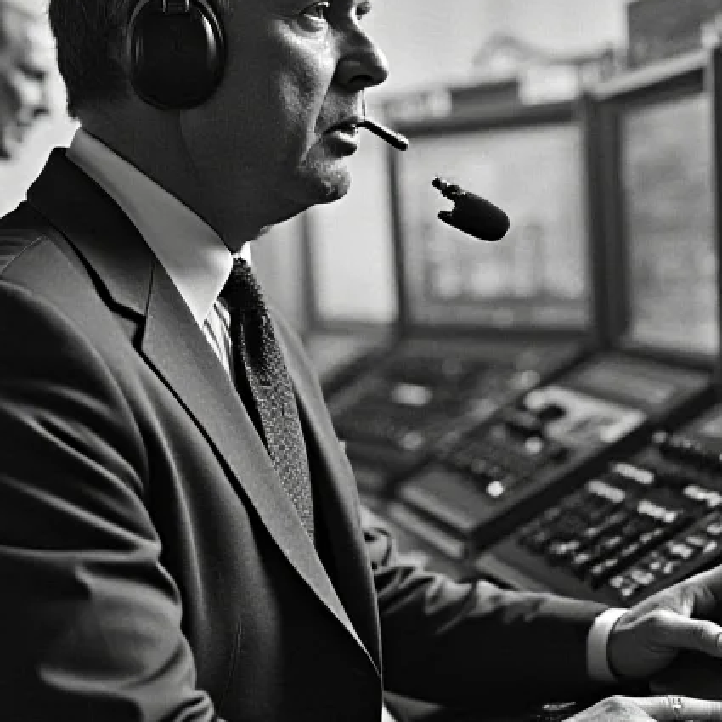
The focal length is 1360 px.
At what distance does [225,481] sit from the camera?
1014mm

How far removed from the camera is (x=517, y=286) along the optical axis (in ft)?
8.52

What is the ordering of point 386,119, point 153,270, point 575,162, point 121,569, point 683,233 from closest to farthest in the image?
point 121,569, point 153,270, point 683,233, point 575,162, point 386,119

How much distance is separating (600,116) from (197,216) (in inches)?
47.4

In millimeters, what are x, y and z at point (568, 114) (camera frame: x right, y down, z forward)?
(378, -450, 2453)

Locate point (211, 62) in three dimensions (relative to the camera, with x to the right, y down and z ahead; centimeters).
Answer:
(-12, -23, 107)

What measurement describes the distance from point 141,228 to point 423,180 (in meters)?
1.74

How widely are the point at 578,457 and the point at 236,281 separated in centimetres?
66

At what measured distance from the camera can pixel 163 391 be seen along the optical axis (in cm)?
100

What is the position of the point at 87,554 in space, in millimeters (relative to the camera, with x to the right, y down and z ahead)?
(-168, 119, 863)

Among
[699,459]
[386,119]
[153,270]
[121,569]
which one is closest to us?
[121,569]

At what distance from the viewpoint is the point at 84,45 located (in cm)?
115

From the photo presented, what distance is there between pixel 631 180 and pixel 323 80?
1098 mm

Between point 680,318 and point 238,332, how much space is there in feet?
3.14

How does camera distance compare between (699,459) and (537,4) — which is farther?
(537,4)

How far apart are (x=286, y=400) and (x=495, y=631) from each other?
29 centimetres

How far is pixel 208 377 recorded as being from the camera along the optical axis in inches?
41.5

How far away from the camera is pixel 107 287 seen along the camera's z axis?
40.8 inches

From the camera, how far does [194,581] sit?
0.98m

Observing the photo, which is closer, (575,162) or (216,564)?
(216,564)

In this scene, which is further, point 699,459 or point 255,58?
point 699,459

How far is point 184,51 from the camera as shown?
41.6 inches

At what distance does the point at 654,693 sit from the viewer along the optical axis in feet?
3.59
